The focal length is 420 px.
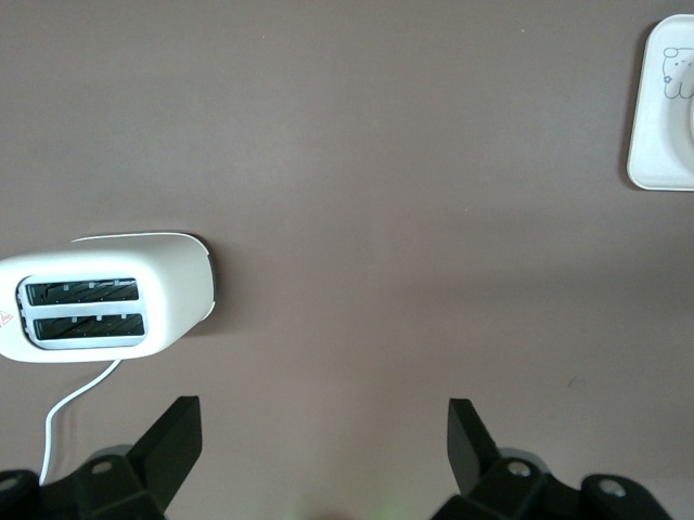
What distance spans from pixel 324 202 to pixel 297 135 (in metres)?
0.10

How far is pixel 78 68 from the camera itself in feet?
1.86

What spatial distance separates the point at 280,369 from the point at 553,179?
1.602 feet

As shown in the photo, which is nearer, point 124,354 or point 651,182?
point 124,354

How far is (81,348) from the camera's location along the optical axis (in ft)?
1.59

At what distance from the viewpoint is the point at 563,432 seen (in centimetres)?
66.3

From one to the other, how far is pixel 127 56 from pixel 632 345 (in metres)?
0.84

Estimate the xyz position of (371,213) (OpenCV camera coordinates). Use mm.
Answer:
(30, -72, 599)

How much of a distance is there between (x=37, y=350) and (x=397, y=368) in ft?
1.54

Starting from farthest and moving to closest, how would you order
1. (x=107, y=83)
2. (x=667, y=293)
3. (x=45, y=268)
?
(x=667, y=293), (x=107, y=83), (x=45, y=268)

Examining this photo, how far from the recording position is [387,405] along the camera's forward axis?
0.66 meters

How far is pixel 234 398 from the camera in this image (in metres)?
0.66

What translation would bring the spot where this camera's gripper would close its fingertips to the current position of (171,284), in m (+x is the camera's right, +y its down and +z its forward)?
(-0.195, -0.040, 0.317)

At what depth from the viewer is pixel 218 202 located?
600 millimetres

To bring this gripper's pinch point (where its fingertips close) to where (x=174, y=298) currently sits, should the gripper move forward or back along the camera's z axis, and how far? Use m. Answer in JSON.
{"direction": "forward", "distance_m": 0.319}

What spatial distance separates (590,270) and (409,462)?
409 millimetres

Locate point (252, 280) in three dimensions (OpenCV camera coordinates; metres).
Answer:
(-0.145, 0.023, 0.622)

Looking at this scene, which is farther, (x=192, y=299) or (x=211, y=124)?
(x=211, y=124)

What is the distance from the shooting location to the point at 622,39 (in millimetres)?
548

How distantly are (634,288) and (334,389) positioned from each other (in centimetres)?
47.4

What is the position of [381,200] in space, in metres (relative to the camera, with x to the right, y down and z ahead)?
(0.043, -0.090, 0.596)

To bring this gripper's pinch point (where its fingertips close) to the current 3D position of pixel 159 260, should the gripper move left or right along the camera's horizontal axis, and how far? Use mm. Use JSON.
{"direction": "left", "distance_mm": 210}

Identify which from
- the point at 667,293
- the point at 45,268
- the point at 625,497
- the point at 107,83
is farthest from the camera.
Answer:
the point at 667,293

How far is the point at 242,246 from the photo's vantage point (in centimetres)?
61.2

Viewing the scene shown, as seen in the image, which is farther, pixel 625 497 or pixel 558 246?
pixel 558 246

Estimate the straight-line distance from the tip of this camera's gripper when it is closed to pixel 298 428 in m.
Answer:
0.55

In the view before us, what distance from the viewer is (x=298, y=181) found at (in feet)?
1.94
